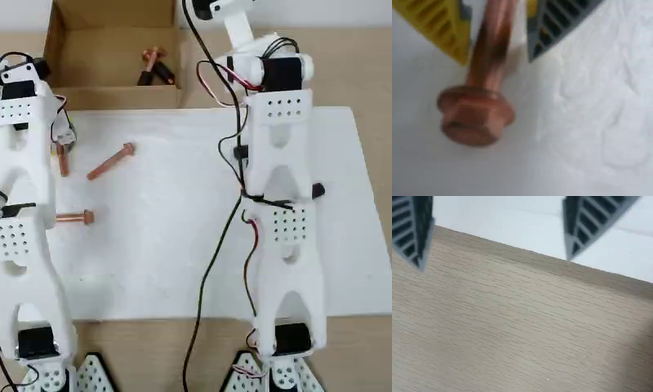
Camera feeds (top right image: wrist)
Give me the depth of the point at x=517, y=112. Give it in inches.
I'd say 4.8 in.
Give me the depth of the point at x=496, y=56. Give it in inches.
I'd say 4.1 in.
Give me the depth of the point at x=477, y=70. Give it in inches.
I'd say 4.1 in.
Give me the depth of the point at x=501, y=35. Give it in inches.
I'd say 4.2 in.
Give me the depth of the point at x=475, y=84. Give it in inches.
I'd say 4.0 in.
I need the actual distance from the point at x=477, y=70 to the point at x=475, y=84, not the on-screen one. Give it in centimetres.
Looks like 0.7 cm.
